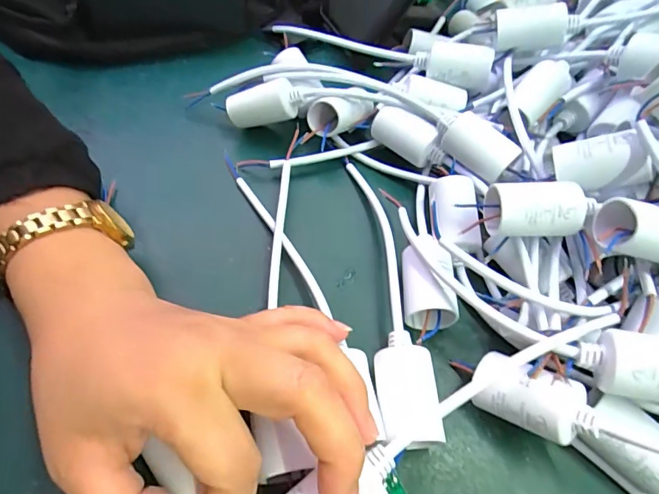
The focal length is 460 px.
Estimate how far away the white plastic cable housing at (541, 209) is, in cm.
23.8
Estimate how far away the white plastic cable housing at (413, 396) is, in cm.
22.0
